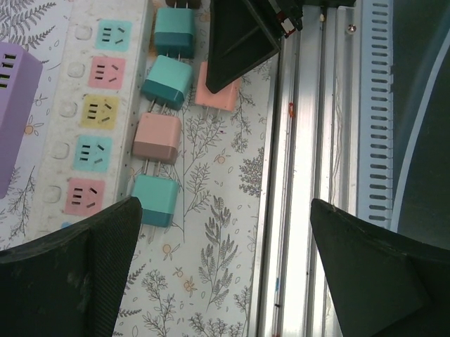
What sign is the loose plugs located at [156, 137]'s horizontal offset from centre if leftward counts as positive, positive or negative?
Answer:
positive
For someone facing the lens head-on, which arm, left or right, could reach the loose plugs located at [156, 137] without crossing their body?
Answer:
right
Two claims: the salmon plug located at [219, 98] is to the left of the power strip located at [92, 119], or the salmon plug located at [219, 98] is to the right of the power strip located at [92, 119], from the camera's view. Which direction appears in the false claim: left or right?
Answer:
left
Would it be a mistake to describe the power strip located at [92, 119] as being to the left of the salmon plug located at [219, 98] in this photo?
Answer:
no
